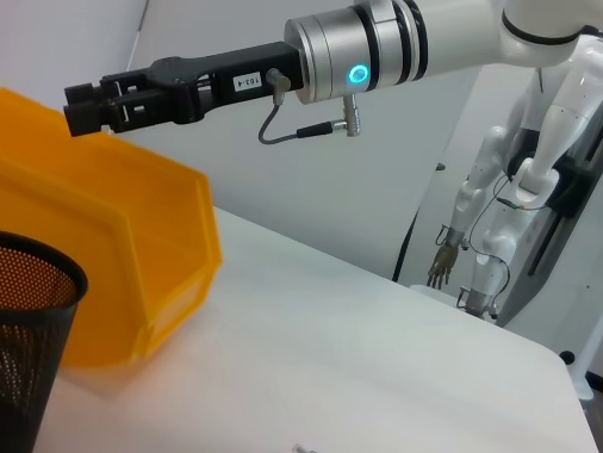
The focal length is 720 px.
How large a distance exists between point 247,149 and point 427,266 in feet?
6.859

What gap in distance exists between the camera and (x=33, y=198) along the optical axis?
1.446 ft

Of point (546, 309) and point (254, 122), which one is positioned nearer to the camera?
point (254, 122)

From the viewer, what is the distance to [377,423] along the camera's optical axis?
555 mm

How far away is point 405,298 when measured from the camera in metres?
0.829

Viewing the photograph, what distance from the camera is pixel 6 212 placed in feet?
1.472

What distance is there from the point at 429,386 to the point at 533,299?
158.5cm

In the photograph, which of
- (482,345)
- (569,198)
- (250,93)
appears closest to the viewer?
(250,93)

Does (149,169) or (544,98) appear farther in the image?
(544,98)

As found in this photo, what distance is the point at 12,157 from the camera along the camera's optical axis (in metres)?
0.579

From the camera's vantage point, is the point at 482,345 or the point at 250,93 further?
the point at 482,345

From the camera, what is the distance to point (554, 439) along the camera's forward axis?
0.644 meters

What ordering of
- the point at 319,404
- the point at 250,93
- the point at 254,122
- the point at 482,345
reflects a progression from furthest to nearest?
1. the point at 254,122
2. the point at 482,345
3. the point at 319,404
4. the point at 250,93

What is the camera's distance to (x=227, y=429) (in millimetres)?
479

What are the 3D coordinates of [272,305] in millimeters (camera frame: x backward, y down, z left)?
(-682, 74, 27)

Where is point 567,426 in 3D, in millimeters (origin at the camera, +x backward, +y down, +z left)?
(-678, 183, -244)

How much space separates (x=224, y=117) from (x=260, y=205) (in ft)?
0.394

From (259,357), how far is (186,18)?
475mm

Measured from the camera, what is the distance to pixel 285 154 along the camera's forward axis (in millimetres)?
903

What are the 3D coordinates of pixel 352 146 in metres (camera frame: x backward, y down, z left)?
(-0.887, -0.099, -0.062)

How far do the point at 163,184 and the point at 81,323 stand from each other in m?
0.140

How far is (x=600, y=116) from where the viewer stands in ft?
6.603

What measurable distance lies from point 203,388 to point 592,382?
2842 millimetres
